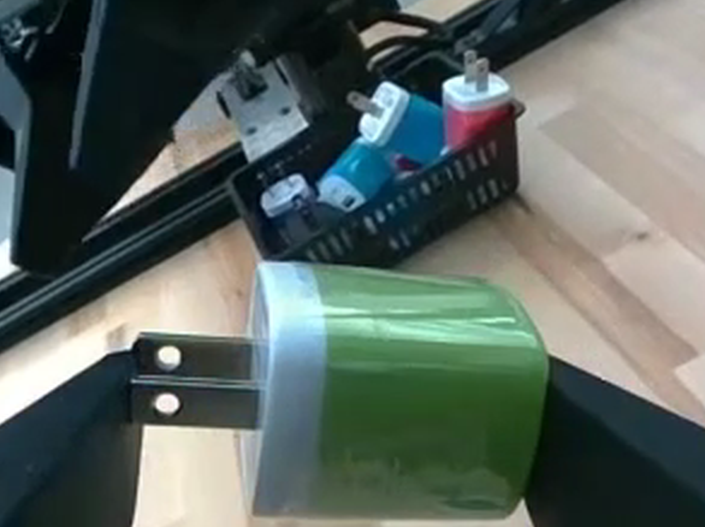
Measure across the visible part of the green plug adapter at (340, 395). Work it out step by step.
Real size ≈ 2.9 cm
Opposite edges: (335, 515), (346, 267)
Size in pixels = √((346 - 335)² + (515 - 267)²) = 248 px
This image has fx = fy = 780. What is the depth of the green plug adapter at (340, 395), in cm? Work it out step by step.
Depth = focal length × real size / size in pixels = 780 × 2.9 / 248 = 9.1 cm
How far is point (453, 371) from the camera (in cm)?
8.7
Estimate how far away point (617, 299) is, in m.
0.34
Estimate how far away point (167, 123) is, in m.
0.17
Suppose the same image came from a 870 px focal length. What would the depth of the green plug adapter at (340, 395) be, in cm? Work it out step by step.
Depth = focal length × real size / size in pixels = 870 × 2.9 / 248 = 10.2 cm
